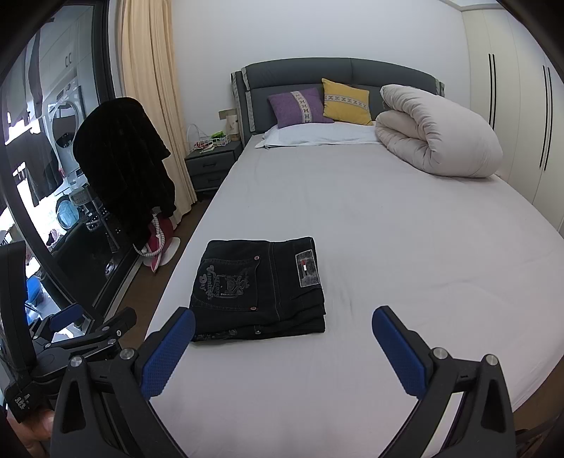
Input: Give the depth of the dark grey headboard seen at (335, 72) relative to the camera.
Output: About 50.3 in.
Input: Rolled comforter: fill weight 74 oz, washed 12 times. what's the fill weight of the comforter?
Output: The comforter's fill weight is 74 oz.
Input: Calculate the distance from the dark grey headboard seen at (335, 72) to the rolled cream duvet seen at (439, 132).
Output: About 41.4 in.
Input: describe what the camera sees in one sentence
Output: A gripper's view of a bedroom, with folded dark clothing on a white-sheeted bed, a rolled-up comforter and cushions near the headboard, and a glass partition on the left.
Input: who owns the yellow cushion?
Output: Can't tell from the photo.
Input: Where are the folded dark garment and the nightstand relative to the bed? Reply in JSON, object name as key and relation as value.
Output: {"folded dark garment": "on the bed", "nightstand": "next to the bed"}
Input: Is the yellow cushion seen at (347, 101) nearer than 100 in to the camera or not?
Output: Yep.
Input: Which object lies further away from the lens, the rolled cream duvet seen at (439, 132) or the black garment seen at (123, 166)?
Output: The black garment.
